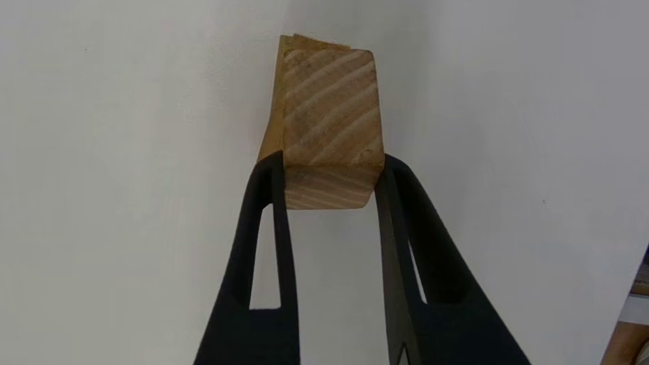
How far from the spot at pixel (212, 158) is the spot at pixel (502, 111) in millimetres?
Straight line: 144 millimeters.
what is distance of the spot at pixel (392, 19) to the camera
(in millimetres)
Its depth is about 208 millimeters.
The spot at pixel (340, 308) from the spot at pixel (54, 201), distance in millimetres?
They're about 160 millimeters apart.
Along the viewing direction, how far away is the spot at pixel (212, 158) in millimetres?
That's 218 millimeters.
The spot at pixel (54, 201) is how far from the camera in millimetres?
The spot at pixel (54, 201) sits about 217 millimeters away.
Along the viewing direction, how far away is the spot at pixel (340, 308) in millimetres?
Looks like 249 millimeters.
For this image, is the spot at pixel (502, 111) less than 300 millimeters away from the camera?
yes
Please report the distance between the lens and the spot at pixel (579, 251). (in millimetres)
Its depth is about 252 millimeters.
